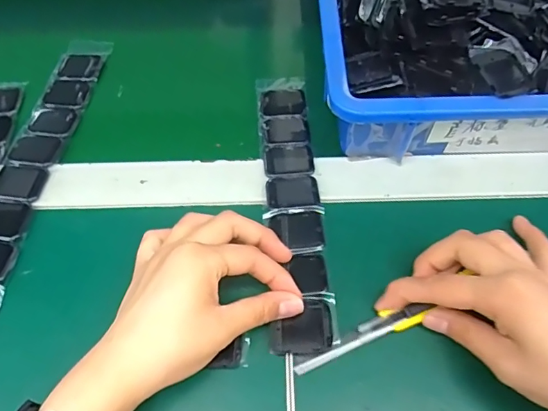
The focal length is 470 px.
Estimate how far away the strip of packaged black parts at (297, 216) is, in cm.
35.7
